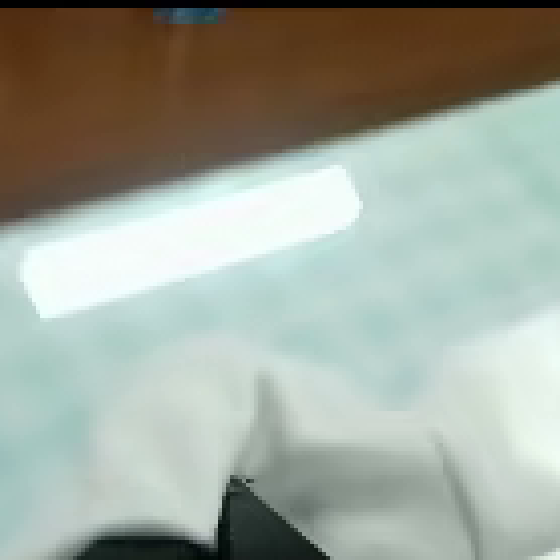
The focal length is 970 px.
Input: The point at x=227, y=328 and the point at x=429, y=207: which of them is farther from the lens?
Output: the point at x=429, y=207
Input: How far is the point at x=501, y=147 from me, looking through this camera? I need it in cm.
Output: 116.3cm
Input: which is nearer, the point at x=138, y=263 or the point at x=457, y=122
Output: the point at x=138, y=263
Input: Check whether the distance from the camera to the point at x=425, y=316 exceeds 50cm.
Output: yep
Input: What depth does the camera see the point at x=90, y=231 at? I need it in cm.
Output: 91.2cm
